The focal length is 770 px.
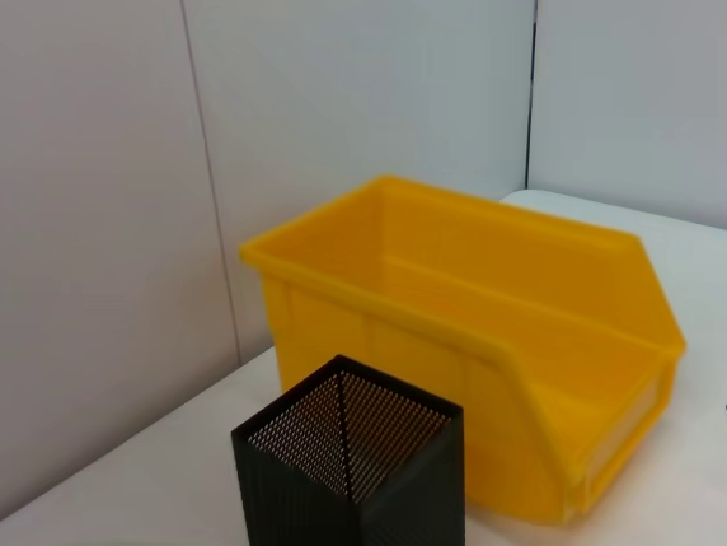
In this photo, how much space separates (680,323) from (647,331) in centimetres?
14.9

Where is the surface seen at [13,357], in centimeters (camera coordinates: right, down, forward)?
(-19.4, 4.6, 43.2)

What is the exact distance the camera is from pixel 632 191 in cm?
76.8

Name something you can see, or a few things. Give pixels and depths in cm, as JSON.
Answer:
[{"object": "pen holder", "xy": [351, 480], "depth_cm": 39.9}, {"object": "trash can", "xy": [469, 336], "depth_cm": 36.3}]

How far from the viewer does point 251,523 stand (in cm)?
34.2

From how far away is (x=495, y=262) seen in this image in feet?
1.65

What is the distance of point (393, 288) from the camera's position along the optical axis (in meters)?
0.56

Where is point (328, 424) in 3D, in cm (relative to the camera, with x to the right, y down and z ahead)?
(-1.7, 7.3, 37.7)

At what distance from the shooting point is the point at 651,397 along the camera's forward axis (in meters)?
0.44

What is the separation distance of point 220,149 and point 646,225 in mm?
427

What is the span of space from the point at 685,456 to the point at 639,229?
1.019 feet

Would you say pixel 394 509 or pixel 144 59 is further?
pixel 144 59

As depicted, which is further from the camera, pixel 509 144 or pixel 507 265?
pixel 509 144

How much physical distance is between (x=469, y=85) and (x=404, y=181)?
0.704 feet

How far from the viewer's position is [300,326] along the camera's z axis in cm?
45.5

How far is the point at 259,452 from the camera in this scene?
1.027ft

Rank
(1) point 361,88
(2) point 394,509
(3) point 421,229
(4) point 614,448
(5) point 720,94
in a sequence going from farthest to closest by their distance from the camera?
(5) point 720,94 → (1) point 361,88 → (3) point 421,229 → (4) point 614,448 → (2) point 394,509

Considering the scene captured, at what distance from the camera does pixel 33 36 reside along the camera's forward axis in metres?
0.39
